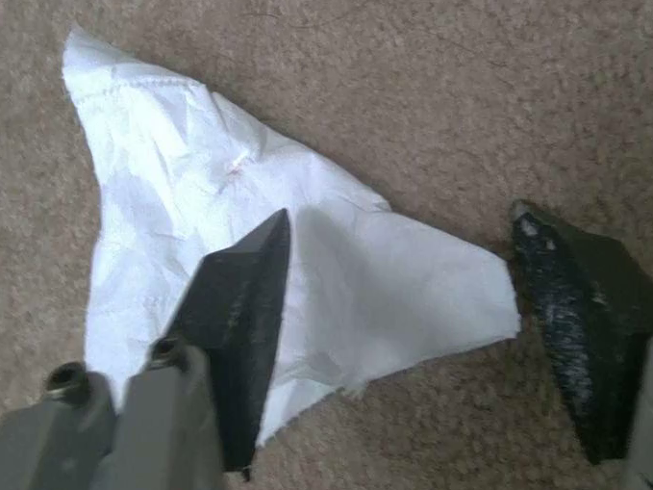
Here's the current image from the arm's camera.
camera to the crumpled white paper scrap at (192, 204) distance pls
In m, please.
0.169 m
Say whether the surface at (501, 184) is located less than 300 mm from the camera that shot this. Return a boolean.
true
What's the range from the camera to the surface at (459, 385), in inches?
6.3 in
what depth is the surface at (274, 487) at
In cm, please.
18.2 cm
